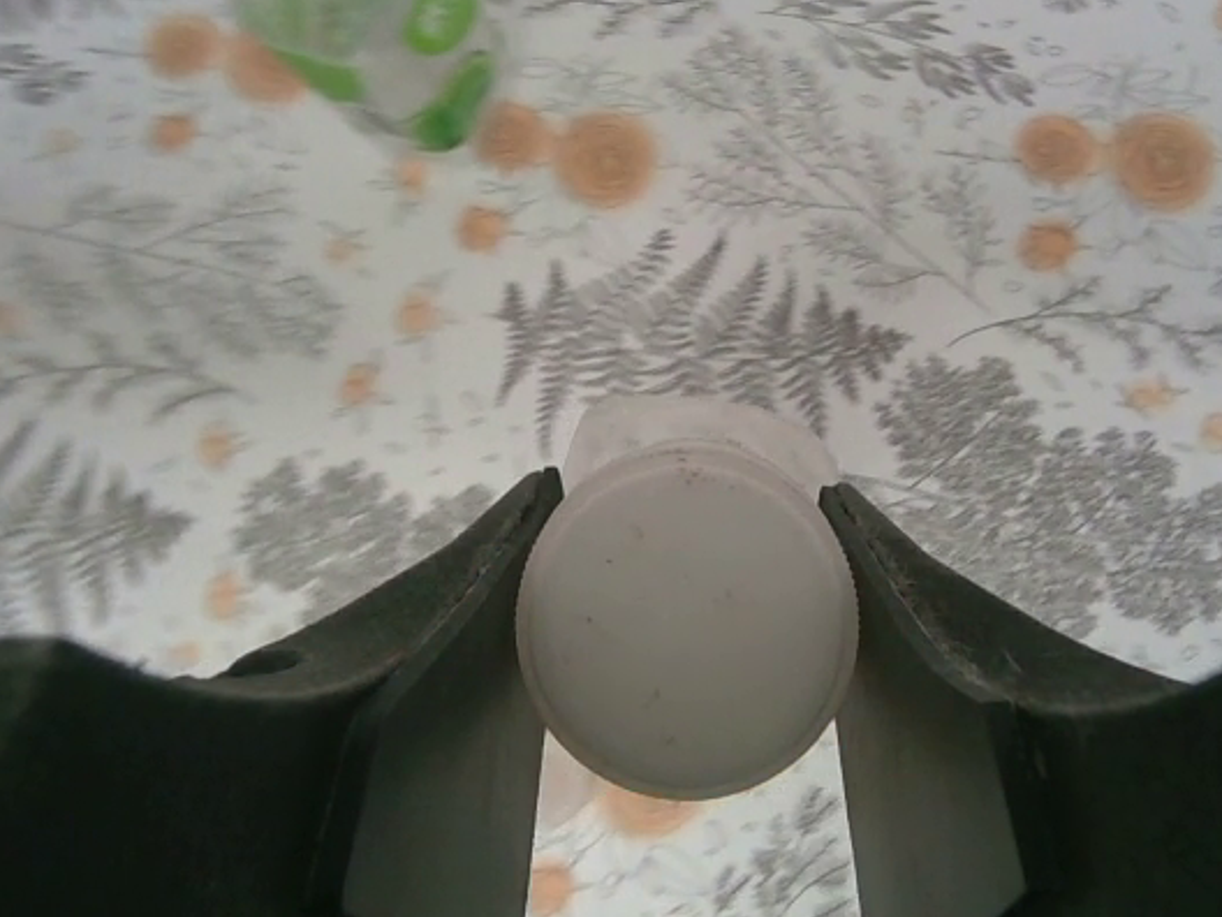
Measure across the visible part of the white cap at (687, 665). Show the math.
Real size ~ 4.4 cm
Edges: (687, 443), (687, 797)
Size in the image = 797 - 443 = 354 px
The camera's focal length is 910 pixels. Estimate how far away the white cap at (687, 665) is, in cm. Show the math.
Depth = focal length * real size / size in the image = 910 * 4.4 / 354 = 11.3 cm
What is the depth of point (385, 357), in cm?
35.8
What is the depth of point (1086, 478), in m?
0.337
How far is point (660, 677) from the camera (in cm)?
11.2
